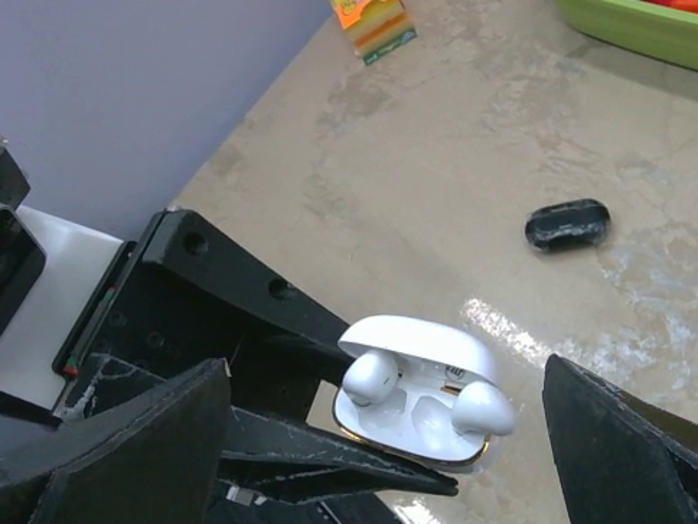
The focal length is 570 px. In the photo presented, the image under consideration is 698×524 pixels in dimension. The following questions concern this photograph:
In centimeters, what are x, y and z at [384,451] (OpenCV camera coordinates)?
(1.1, 6.1, 17.8)

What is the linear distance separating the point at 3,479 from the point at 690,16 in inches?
19.80

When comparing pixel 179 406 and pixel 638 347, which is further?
pixel 638 347

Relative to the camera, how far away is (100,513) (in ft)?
0.273

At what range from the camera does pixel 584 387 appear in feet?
0.372

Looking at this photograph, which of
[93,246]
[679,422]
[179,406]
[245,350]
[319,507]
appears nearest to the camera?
[679,422]

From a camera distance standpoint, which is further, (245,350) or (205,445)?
(245,350)

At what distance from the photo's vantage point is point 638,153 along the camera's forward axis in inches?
18.46

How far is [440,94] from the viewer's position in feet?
1.993

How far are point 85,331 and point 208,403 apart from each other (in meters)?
0.071

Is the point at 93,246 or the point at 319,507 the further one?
the point at 319,507

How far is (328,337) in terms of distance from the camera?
0.195 meters

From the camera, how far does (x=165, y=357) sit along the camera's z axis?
19.2 cm

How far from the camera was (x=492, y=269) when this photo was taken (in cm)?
48.5

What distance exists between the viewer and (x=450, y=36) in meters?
0.640

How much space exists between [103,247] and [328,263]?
1.267 feet

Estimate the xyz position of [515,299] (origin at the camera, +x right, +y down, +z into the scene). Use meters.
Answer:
(0.138, 0.031, 0.462)

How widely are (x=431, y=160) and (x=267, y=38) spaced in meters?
0.324

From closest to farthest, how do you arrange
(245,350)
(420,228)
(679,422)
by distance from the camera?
1. (679,422)
2. (245,350)
3. (420,228)

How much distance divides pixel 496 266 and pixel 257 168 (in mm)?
338

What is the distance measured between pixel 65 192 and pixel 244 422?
60.4 centimetres

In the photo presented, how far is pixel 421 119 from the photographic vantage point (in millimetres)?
604

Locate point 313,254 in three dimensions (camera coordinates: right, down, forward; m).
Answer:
(-0.036, -0.007, 0.590)
